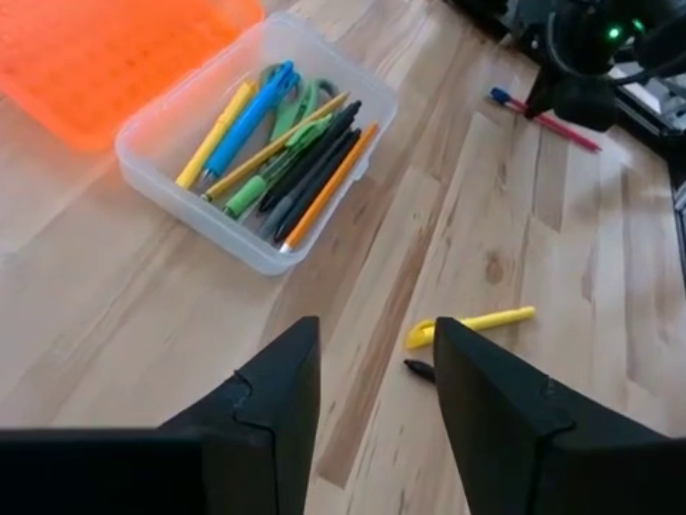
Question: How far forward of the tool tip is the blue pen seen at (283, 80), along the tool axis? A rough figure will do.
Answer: 0.30 metres

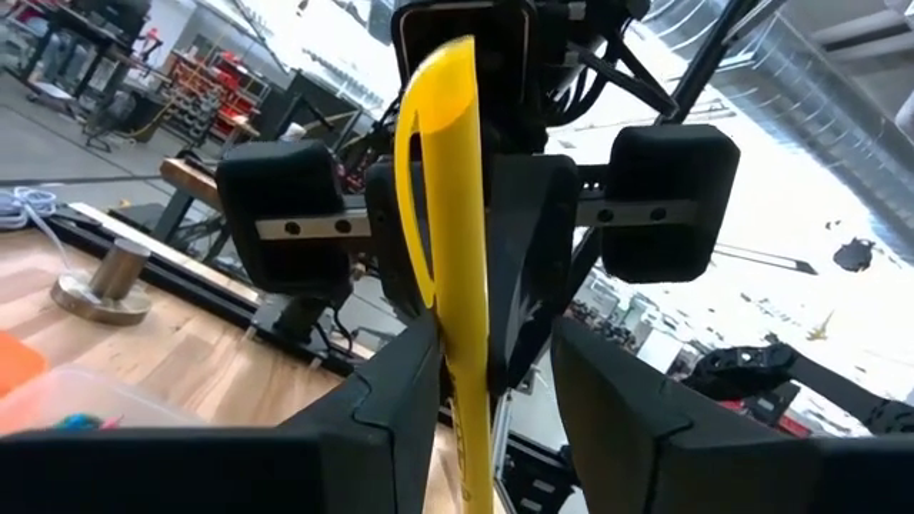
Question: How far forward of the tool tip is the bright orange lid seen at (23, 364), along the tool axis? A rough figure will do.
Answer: 0.21 metres

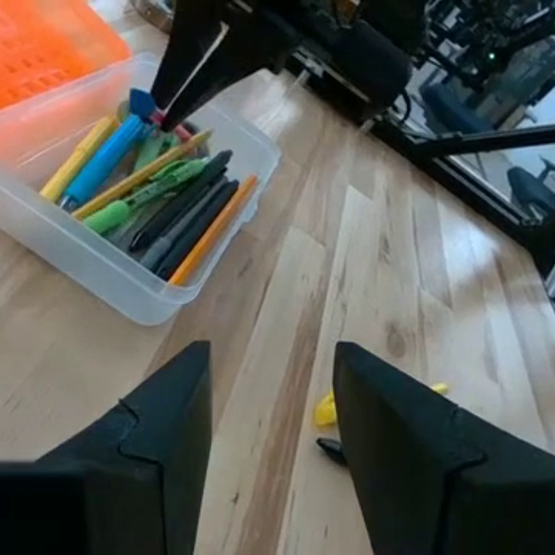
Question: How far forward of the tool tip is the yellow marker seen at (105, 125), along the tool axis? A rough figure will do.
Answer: 0.24 metres

